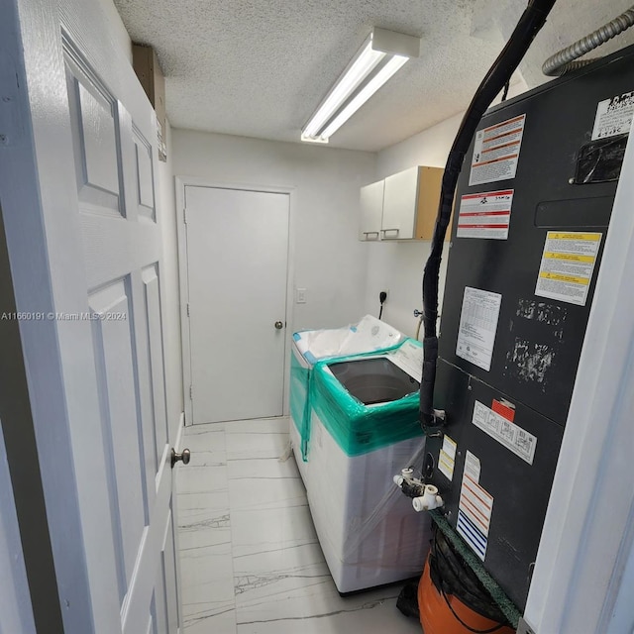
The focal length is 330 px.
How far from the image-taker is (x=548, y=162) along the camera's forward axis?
2.18 feet

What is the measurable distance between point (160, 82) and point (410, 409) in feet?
6.25

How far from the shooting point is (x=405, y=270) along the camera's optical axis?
2.54 m

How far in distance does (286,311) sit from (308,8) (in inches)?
85.6

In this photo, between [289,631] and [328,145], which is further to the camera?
[328,145]

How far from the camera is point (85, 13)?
476mm

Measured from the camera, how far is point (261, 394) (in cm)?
314

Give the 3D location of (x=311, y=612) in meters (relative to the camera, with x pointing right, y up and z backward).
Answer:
(-0.03, -1.40, -1.59)

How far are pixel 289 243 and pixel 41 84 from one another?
8.60 ft

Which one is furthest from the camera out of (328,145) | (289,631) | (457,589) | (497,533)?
(328,145)

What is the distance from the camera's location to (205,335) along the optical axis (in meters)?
2.91

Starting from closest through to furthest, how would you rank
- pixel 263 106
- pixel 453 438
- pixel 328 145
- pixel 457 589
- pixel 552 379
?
1. pixel 552 379
2. pixel 453 438
3. pixel 457 589
4. pixel 263 106
5. pixel 328 145

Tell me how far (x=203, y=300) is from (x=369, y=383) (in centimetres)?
167

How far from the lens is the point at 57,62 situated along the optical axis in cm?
37

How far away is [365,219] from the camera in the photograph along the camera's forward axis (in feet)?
7.97

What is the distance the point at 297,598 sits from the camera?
5.39ft

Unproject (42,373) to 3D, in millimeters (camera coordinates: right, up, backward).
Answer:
(-295, -61, -359)

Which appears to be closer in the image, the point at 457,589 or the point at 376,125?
the point at 457,589

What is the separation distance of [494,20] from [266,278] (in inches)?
88.1

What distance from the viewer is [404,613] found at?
1583 mm

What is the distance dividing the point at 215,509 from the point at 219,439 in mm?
762

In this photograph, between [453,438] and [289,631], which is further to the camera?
[289,631]

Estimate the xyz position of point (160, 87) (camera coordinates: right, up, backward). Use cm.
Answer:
(-74, 108, -158)
